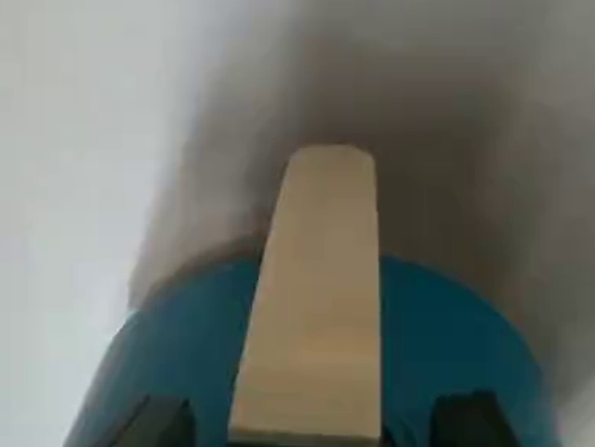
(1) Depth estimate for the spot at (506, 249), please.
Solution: 264 millimetres
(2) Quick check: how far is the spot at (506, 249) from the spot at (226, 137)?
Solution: 132 millimetres
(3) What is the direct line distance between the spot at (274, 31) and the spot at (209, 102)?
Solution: 39 millimetres
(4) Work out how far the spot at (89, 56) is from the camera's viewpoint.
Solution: 233 millimetres
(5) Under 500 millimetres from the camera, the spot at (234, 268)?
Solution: yes
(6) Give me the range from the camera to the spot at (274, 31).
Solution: 220 millimetres
